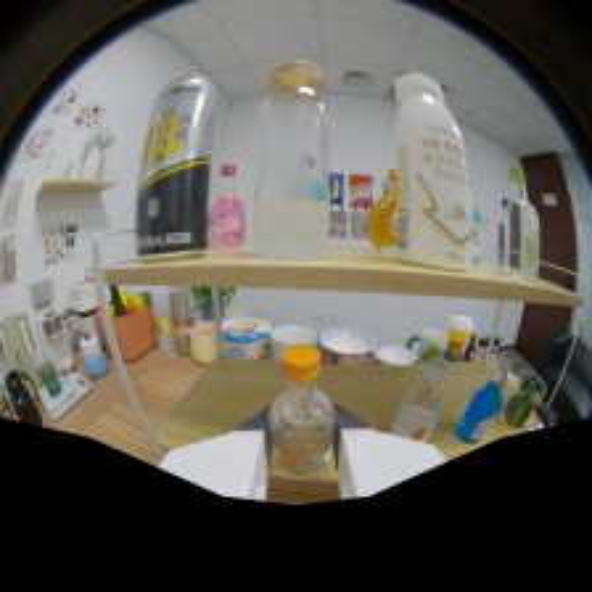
* **excess range of point (212, 191) relative to point (294, 278) (m):** 1.60
* **point (350, 138) camera range (m):** 1.62
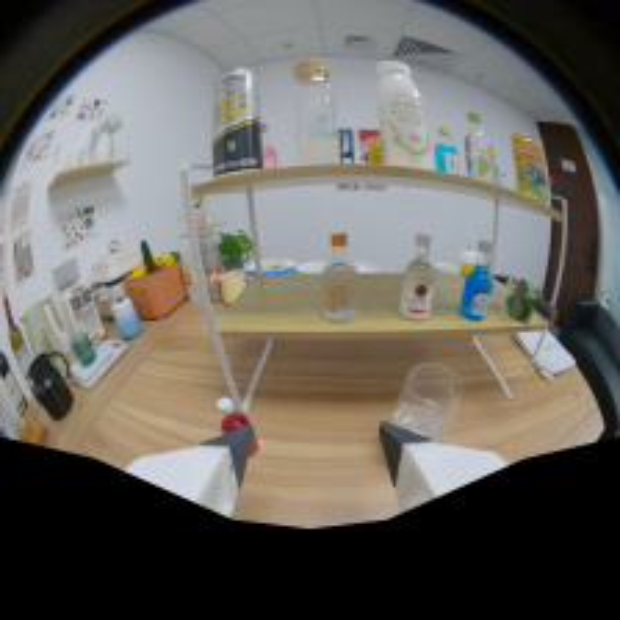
* **excess range of point (344, 150) relative to point (405, 300) (m):** 1.36
* **point (311, 363) camera range (m):** 0.46
